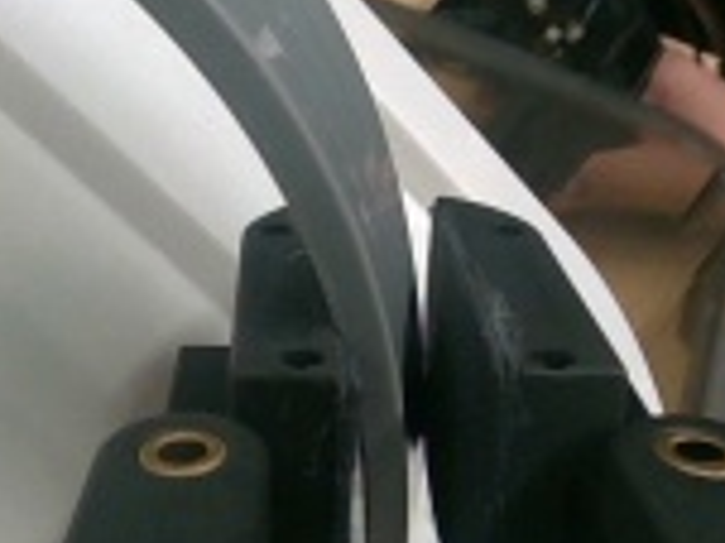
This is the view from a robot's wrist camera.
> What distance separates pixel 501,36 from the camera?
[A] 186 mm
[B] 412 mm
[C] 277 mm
B
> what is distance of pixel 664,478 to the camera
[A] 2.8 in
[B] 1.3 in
A
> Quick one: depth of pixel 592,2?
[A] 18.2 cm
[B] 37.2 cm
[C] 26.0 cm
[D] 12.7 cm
B
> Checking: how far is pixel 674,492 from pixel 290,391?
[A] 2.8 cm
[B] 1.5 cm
A
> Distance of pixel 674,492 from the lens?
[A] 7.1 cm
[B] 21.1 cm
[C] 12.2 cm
A
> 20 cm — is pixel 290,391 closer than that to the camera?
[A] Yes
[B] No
A
